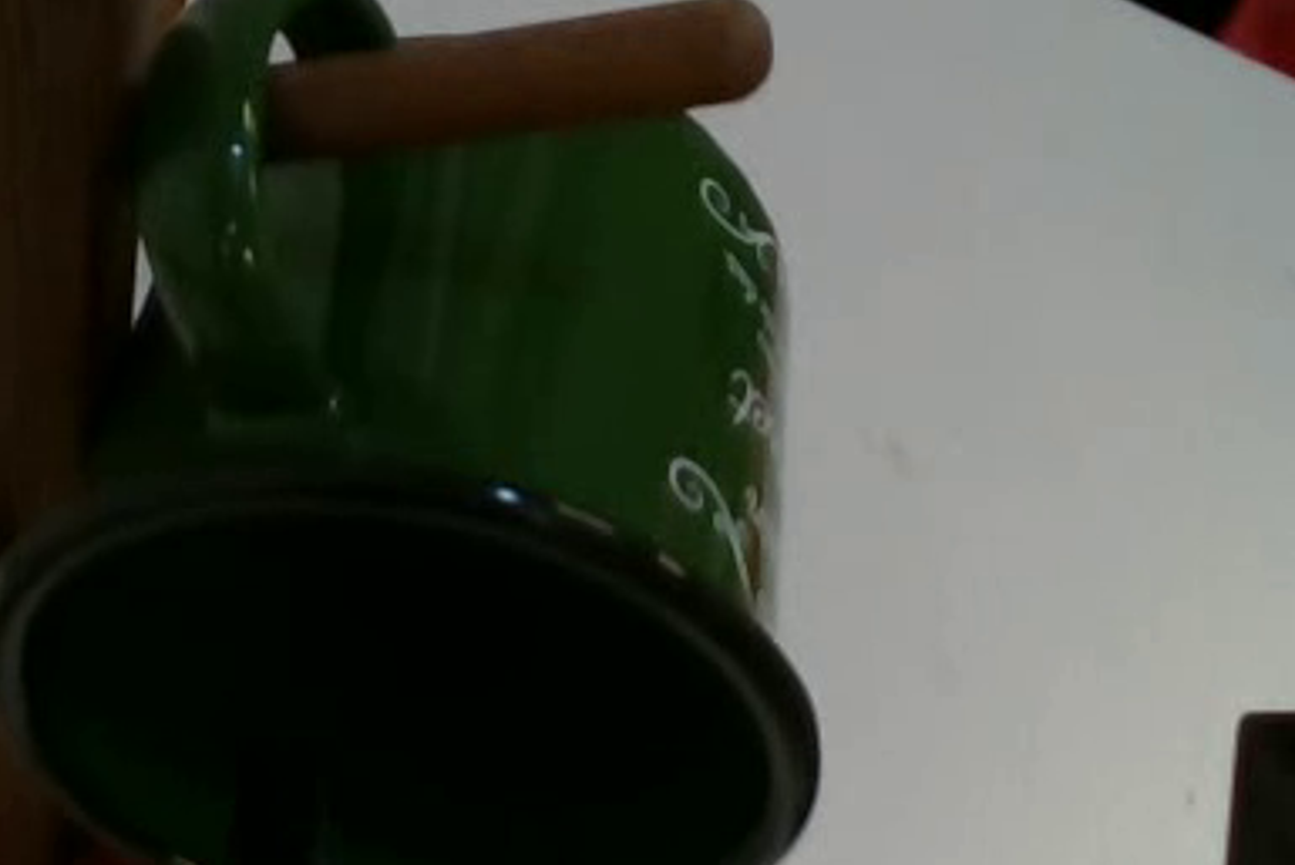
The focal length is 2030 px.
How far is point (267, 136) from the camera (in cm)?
19.3
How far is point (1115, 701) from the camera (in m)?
0.51
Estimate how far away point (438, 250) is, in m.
0.21
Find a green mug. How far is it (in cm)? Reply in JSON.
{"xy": [408, 577], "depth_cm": 25.4}
